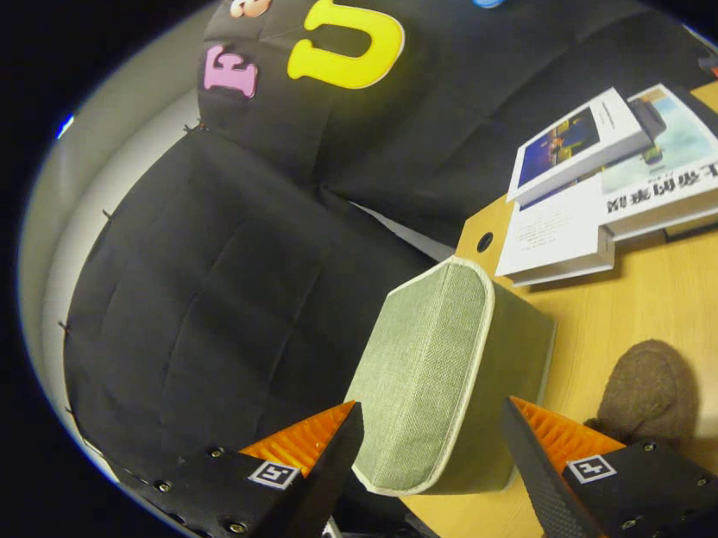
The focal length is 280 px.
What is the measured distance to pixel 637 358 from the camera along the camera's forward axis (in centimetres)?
11.9

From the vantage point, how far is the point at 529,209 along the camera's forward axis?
347 millimetres

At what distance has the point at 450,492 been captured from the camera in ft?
0.597

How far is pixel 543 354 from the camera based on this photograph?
26.6cm

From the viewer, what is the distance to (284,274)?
103.4 centimetres

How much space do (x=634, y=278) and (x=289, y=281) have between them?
0.997 metres

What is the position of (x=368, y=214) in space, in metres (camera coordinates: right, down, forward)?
(0.032, -0.247, 1.102)

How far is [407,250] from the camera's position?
1.070 metres

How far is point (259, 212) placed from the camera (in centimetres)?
109.2

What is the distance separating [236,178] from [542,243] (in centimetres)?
121.9

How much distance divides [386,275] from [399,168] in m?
0.444

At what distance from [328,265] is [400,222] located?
33.0 cm

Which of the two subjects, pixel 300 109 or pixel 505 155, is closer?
pixel 505 155

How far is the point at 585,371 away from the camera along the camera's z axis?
0.675ft

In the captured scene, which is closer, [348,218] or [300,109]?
[300,109]

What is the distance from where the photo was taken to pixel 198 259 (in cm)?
103.3

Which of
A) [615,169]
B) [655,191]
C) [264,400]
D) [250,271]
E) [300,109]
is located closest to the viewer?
[655,191]

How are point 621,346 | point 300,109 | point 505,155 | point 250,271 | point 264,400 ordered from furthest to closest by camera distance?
1. point 250,271
2. point 264,400
3. point 300,109
4. point 505,155
5. point 621,346

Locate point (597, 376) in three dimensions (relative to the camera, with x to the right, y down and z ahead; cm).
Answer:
(23.0, 12.2, 18.7)

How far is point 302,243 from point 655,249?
103.3 centimetres

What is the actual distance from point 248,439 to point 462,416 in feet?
3.315

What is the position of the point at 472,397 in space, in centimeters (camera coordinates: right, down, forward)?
(9.9, 13.8, 22.2)

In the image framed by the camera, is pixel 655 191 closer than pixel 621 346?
Yes
